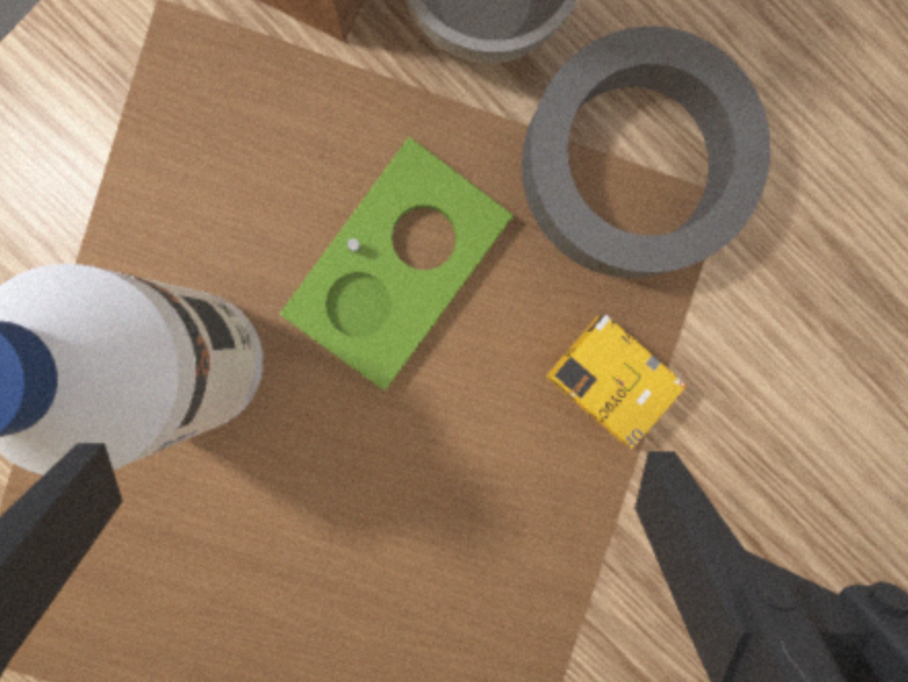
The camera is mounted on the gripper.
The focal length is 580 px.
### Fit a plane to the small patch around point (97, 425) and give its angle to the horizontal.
54 deg

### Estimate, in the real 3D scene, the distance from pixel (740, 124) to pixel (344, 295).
19.6 cm

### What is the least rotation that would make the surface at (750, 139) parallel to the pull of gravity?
90 deg

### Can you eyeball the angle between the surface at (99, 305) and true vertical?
36 deg

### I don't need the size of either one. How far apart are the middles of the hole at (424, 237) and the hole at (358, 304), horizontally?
4.4 cm

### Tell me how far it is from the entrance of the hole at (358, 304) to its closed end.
0.5 cm

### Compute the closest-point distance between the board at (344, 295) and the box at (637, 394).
5.9 cm

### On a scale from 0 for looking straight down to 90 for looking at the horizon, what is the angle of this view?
3 deg

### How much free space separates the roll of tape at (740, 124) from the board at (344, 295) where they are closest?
1.0 cm

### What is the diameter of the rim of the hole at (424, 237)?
3.1 cm

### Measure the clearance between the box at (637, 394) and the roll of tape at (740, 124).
2.0 cm

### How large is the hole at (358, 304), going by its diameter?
3.1 cm

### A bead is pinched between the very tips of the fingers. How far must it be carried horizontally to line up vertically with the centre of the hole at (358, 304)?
4.8 cm

